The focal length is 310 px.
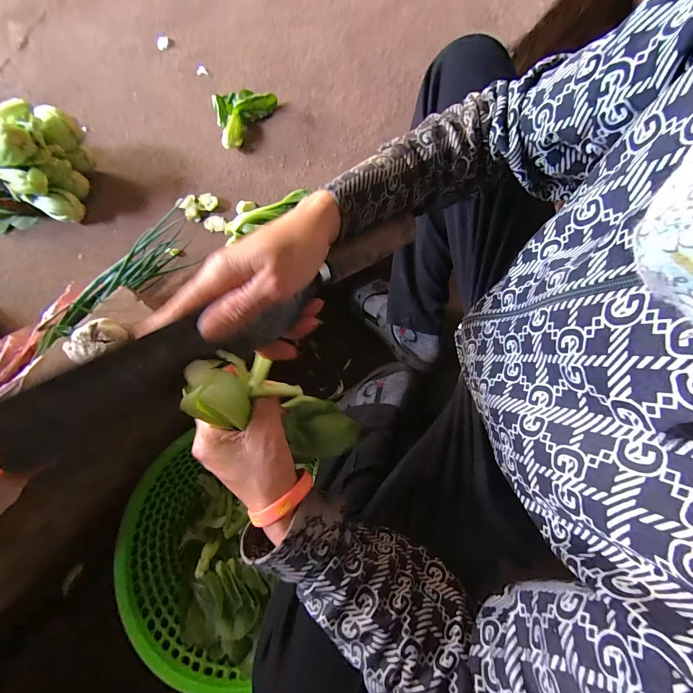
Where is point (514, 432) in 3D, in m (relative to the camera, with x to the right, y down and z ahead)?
(0.121, 0.062, 0.221)

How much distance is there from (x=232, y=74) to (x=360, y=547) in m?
0.870

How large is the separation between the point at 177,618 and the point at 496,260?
713 millimetres

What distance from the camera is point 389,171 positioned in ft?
0.832

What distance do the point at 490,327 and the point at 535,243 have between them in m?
0.075

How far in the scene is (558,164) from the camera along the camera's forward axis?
260mm

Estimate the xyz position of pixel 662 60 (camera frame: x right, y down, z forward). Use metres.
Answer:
(0.174, -0.158, 0.169)

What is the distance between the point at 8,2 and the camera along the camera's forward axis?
74.5 centimetres

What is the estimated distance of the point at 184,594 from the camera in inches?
19.97

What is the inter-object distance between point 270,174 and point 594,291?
0.584 m

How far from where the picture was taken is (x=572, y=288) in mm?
184

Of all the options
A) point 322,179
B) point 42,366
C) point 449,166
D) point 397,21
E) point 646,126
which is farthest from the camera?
point 397,21

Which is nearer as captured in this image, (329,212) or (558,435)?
(558,435)

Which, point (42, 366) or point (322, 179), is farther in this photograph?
point (322, 179)

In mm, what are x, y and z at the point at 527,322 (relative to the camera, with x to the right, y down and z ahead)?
(132, -18, 224)

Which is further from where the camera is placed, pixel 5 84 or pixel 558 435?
pixel 5 84

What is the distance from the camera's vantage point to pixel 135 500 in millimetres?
466

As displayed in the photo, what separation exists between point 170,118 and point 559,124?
687 mm

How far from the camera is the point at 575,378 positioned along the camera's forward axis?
17.8 centimetres

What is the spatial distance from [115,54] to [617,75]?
957mm

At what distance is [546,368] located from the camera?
0.680ft

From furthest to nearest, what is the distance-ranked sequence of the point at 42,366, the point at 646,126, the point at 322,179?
the point at 322,179 > the point at 42,366 > the point at 646,126

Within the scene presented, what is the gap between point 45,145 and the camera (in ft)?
1.605
